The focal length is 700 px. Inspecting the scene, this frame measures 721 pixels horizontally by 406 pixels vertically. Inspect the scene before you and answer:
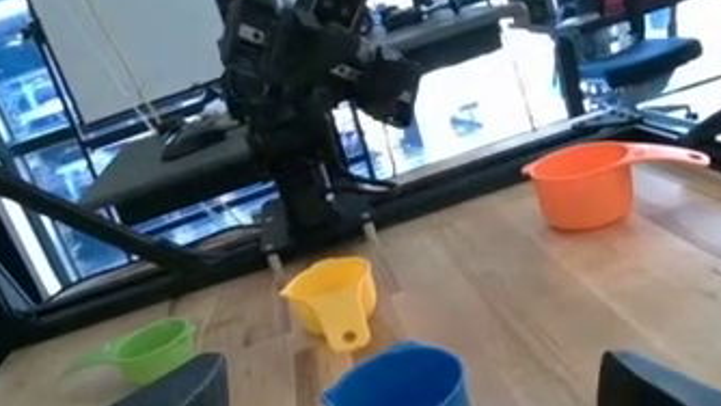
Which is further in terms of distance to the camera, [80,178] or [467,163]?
[80,178]

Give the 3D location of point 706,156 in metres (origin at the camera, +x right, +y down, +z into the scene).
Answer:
(0.317, -0.041, 0.648)

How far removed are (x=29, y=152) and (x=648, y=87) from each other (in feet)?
9.646

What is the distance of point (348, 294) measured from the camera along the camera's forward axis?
51.9cm

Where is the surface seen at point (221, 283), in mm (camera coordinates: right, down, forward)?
(-150, 89, 752)

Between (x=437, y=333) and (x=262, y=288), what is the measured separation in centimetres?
24.9

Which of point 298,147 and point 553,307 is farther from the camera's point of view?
point 298,147

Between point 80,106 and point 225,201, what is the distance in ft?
8.115

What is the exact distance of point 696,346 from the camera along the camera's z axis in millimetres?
402

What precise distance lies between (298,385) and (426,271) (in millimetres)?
178

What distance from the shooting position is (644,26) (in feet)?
10.094

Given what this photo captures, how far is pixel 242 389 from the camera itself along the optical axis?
0.515 m

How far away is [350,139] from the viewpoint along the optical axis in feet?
2.694

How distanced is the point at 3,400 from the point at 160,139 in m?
0.900

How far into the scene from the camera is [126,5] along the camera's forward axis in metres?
3.166

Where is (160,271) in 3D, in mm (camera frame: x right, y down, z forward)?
(-224, 78, 784)

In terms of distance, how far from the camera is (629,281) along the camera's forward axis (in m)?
0.497

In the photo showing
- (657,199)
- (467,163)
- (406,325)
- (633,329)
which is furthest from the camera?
(467,163)

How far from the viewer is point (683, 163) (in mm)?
681

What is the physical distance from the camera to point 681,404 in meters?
0.083

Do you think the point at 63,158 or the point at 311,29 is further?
the point at 63,158

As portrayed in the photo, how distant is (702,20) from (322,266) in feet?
10.255

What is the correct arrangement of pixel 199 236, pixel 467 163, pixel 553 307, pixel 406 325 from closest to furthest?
pixel 553 307 → pixel 406 325 → pixel 467 163 → pixel 199 236
